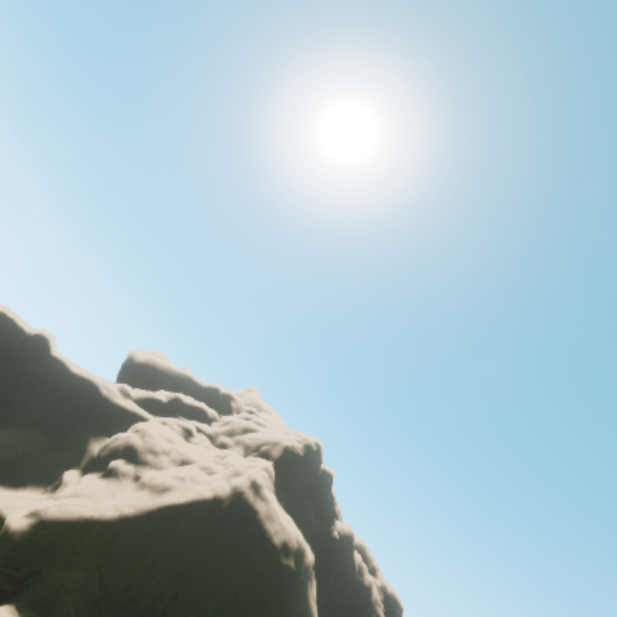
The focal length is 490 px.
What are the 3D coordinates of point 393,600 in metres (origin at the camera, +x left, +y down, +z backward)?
(-10.44, 35.10, -66.00)

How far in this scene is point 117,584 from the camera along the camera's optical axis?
35.3 metres

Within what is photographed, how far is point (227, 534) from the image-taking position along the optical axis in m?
39.8

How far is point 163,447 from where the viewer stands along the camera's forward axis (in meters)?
45.8

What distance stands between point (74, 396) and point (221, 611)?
23.4 metres

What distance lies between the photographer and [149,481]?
133 feet

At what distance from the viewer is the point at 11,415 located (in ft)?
157

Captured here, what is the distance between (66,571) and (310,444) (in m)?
29.9

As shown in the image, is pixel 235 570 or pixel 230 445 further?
pixel 230 445

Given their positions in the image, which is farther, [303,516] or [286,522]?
[303,516]

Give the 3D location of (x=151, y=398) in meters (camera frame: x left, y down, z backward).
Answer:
(16.85, 9.06, -54.54)

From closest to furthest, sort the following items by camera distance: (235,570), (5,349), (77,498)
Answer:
1. (77,498)
2. (235,570)
3. (5,349)

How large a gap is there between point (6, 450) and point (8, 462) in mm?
1255

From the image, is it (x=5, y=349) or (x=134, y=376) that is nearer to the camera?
(x=5, y=349)

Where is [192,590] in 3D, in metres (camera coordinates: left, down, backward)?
(7.82, 18.51, -36.23)

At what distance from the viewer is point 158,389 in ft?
214

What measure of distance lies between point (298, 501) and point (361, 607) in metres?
17.0

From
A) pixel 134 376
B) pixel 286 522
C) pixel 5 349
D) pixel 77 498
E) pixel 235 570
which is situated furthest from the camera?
pixel 134 376

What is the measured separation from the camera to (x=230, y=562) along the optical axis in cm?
3892

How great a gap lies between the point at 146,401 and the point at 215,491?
673 inches

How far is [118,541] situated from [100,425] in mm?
14879

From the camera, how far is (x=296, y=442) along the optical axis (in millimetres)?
56257

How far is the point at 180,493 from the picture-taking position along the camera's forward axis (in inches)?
1559
